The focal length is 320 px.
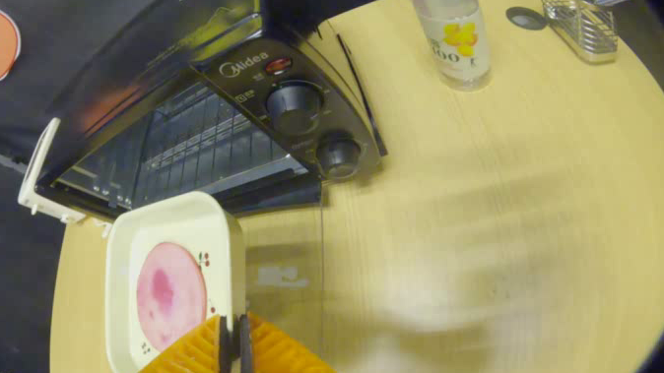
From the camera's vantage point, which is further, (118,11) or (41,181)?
(118,11)

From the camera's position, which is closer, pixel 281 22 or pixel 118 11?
pixel 281 22

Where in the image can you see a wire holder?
(576, 12)

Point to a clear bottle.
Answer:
(452, 21)

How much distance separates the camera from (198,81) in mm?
175

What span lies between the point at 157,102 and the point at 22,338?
1189 millimetres

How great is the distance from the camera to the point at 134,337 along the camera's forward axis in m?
0.170

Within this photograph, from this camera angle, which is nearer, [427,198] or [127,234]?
[127,234]

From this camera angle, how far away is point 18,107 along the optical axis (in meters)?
0.480

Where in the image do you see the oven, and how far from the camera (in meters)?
[207,128], 0.367 meters

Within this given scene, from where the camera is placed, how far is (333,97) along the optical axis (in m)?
0.205

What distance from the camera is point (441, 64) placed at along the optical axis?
0.294m

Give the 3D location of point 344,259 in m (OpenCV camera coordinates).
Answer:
(0.014, 0.076, 0.290)

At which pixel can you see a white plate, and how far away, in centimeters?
(128, 278), 19.3 centimeters

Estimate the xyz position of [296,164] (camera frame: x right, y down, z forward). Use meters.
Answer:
(-0.033, -0.023, 0.294)

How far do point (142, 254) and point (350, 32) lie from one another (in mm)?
433

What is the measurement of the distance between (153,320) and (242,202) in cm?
17.6

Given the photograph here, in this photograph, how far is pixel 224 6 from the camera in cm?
18.1

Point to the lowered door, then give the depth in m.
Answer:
(279, 276), 0.306 m

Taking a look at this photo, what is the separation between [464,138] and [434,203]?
80mm

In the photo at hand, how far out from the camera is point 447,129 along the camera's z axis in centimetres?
30.3

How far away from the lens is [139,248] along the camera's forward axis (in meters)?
0.200
